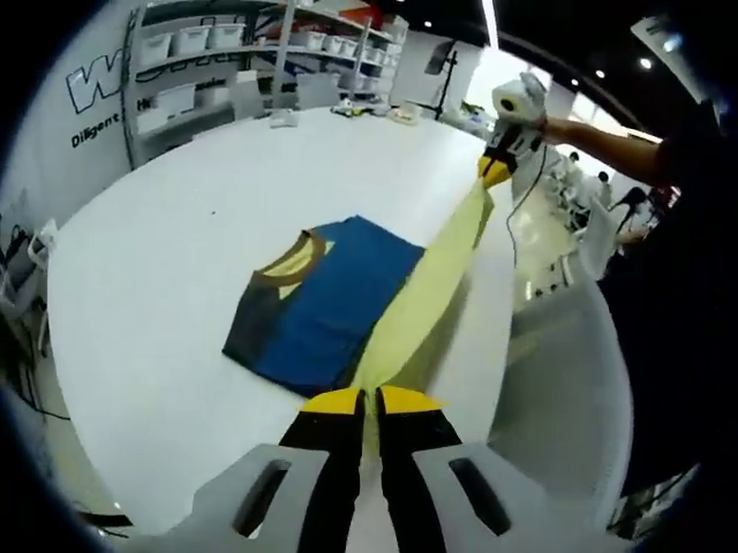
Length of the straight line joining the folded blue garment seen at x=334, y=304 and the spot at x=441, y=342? about 15.5 centimeters
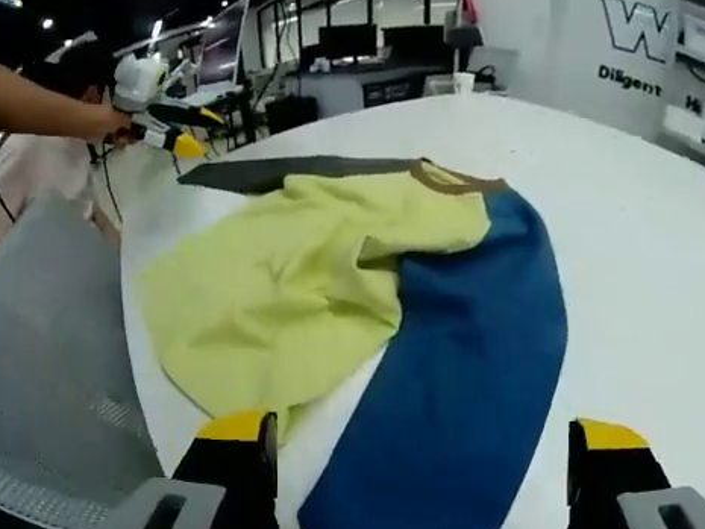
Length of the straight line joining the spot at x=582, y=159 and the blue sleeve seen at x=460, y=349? about 49.2 centimeters
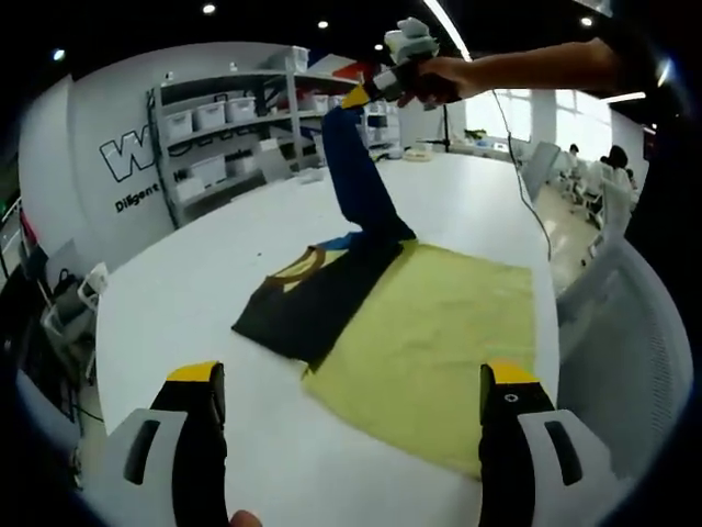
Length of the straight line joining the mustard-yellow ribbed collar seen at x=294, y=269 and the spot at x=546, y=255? about 54.8 centimeters
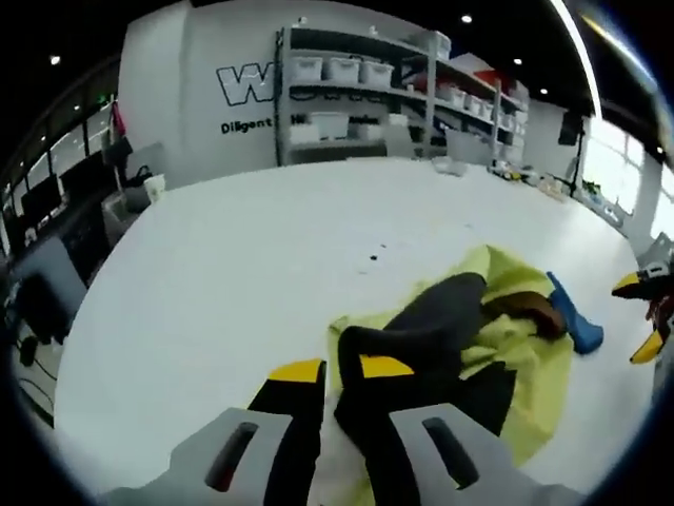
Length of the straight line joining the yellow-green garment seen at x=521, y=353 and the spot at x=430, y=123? about 245.4 centimeters
